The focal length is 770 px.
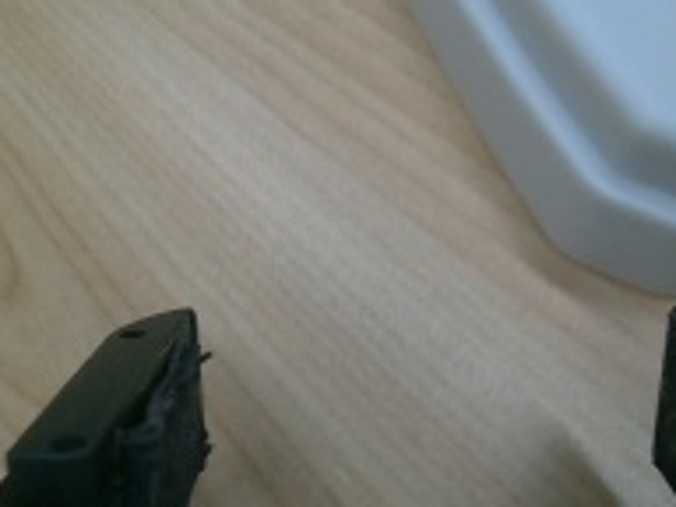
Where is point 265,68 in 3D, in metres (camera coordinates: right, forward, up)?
(-0.014, 0.149, 0.035)

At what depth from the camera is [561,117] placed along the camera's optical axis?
12.3 centimetres

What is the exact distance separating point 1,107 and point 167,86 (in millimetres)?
29

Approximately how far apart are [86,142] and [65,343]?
38 millimetres

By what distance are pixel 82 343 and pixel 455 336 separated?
59 millimetres

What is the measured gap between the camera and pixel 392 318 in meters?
0.124

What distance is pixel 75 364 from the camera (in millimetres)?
117

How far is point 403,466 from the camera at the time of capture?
0.368 feet

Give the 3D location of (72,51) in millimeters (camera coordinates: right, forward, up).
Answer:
(-50, 148, 38)

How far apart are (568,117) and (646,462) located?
0.055 metres

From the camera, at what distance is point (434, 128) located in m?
0.144

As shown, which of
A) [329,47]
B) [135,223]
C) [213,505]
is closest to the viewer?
[213,505]

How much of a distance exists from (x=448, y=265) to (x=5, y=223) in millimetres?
74

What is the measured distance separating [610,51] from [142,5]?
90mm

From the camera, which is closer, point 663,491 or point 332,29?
point 663,491

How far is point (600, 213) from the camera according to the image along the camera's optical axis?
0.120 meters

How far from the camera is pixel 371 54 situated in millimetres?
152

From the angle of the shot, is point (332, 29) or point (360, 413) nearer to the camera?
point (360, 413)

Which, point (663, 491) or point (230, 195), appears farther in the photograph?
point (230, 195)

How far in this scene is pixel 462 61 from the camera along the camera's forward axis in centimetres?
14.3

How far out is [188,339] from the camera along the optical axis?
8.7 centimetres

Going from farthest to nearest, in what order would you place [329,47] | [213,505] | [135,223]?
[329,47] > [135,223] > [213,505]

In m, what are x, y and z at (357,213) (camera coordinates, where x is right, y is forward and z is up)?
(0.003, 0.134, 0.007)
